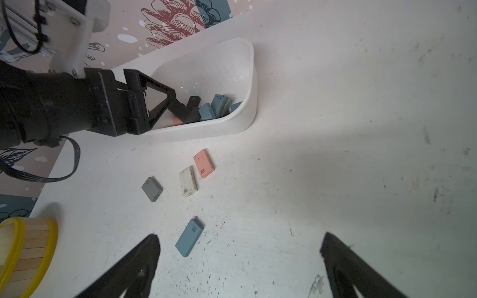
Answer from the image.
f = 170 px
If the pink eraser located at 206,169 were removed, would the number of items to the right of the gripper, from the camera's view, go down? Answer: No.
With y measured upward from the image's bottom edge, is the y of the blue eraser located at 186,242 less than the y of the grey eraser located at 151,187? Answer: Yes.
